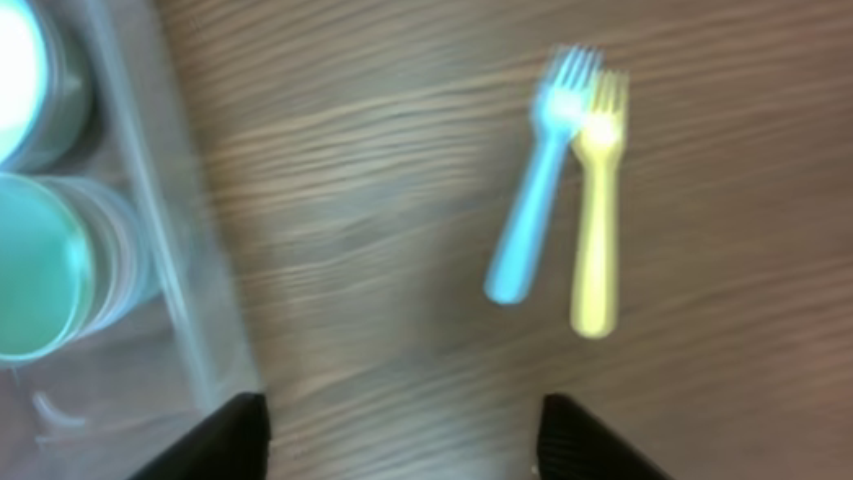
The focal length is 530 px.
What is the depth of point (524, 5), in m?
0.326
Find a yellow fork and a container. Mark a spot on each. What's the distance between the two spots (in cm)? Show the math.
Yellow fork: at (599, 144), depth ≈ 32.3 cm
Container: at (12, 443), depth ≈ 35.7 cm
Gap across the image ≈ 43.4 cm
Depth gap = 35.7 − 32.3 = 3.4 cm
Total distance = √(gap across the image² + depth gap²) = √(43.4² + 3.4²) = 43.5 cm
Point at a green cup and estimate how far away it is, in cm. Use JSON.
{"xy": [33, 271], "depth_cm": 22.5}
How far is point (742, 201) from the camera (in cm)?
32.6
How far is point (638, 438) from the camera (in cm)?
33.7
